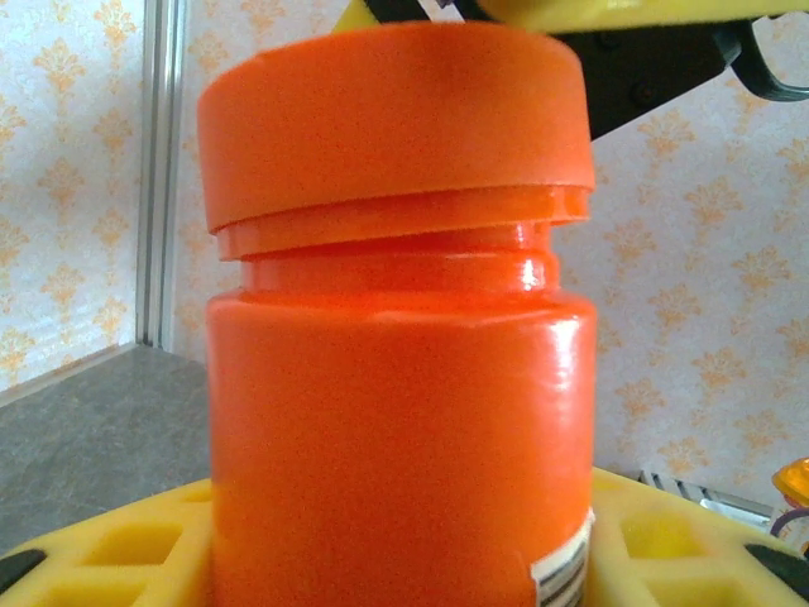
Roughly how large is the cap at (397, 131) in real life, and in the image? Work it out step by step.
Real span ≈ 4.5 cm
Opposite edges: (200, 153), (585, 111)
Span in pixels = √((585 − 200)² + (153 − 111)²) = 387 px
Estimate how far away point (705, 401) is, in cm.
60.0
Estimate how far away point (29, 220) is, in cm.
54.5
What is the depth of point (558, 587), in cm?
5.5
